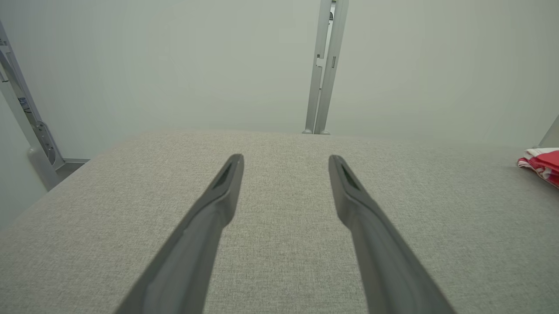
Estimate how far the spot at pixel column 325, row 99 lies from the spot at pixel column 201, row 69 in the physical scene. Estimated: 430 mm.
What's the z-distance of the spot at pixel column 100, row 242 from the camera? Maybe 219 mm.
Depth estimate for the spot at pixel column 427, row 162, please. Around 385 mm.
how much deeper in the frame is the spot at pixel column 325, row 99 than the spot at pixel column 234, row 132 It's 289 mm farther away.
